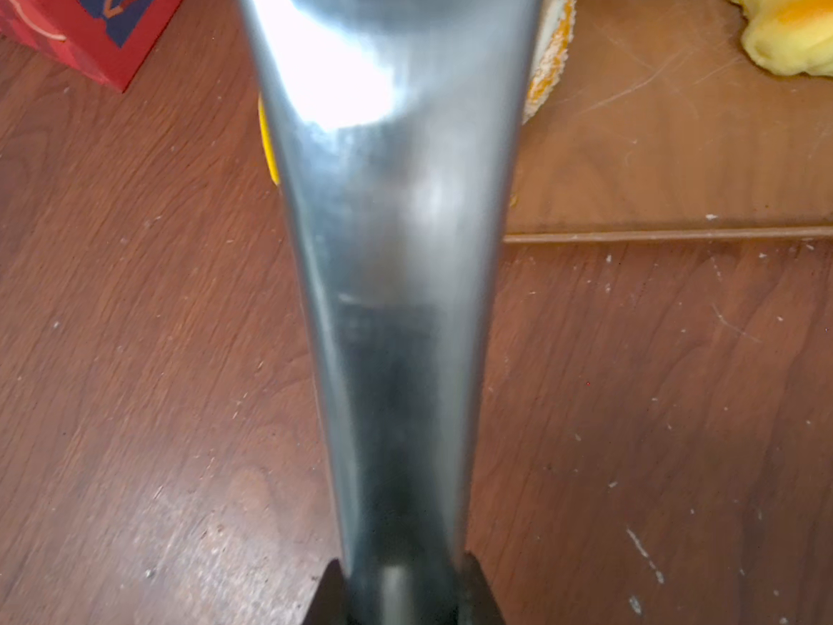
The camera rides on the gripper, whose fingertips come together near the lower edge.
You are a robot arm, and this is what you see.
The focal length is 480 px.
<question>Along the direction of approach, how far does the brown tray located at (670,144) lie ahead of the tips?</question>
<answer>14.1cm</answer>
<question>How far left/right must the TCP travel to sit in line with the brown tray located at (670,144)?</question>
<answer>right 10.4cm</answer>
